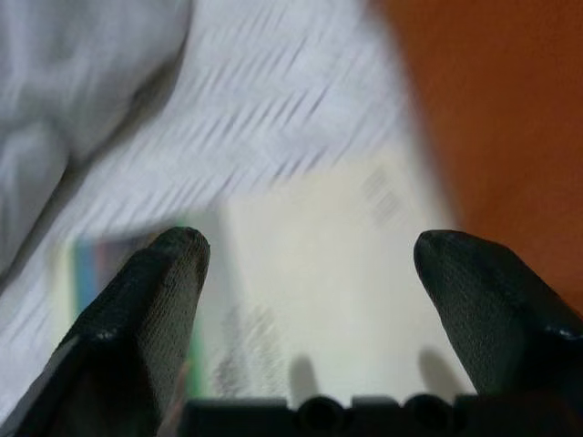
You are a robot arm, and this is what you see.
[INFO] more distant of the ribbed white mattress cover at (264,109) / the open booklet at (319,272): The ribbed white mattress cover
